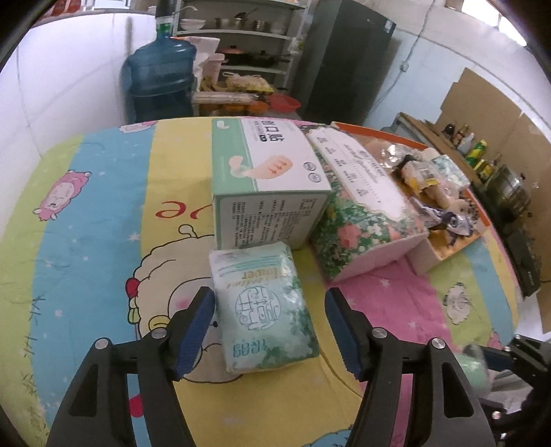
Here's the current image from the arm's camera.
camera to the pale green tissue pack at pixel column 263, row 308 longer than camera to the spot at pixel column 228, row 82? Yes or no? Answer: No.
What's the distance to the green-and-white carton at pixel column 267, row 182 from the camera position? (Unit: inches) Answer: 4 inches or so.
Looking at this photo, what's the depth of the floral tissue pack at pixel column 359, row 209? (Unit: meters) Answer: 0.13 meters.
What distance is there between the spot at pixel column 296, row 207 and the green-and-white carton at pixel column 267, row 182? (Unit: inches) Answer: About 1 inch, straight-line.
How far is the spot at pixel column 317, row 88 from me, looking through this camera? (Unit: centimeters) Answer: Maybe 147 centimeters.
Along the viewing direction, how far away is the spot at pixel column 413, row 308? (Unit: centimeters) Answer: Around 16 centimeters.
